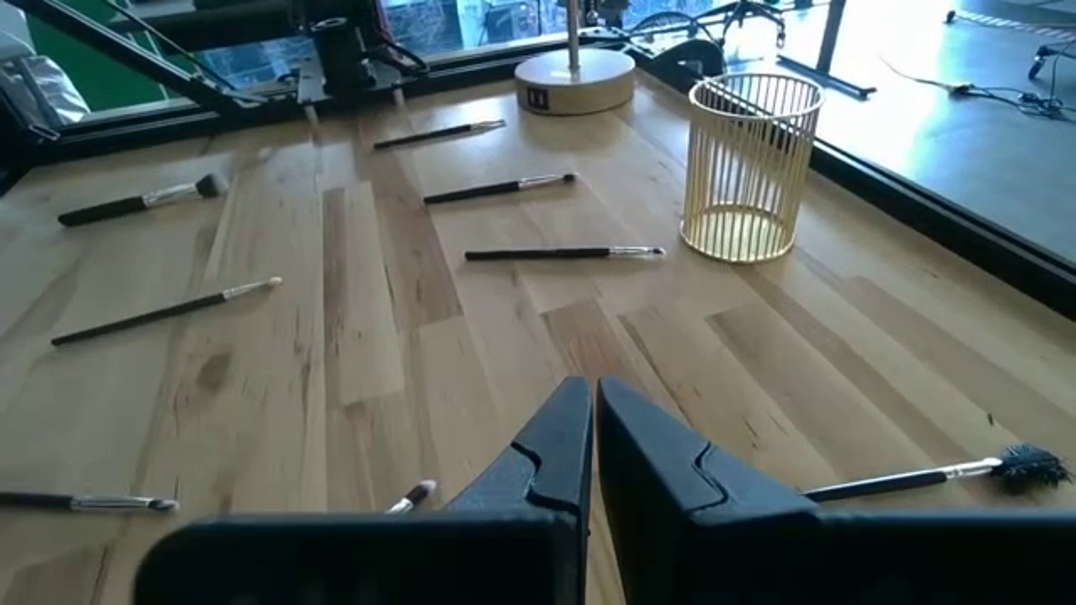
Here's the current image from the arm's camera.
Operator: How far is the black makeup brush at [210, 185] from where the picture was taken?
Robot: 0.504 m
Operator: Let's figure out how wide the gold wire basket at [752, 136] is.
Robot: 0.073 m
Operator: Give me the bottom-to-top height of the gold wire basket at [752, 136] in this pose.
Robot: 0.097 m
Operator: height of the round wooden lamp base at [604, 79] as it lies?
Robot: 0.033 m
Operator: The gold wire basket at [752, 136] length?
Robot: 0.125 m
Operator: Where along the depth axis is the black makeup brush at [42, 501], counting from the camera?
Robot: 0.258 m
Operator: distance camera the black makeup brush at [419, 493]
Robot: 0.245 m
